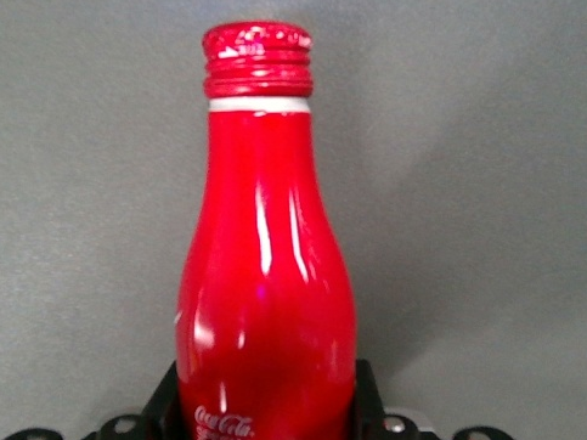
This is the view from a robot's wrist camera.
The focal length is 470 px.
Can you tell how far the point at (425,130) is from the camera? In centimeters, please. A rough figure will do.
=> Its depth is about 15 cm.
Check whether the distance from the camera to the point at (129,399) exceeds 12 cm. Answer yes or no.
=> Yes.
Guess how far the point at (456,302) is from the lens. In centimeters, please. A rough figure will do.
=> Looks like 16 cm.
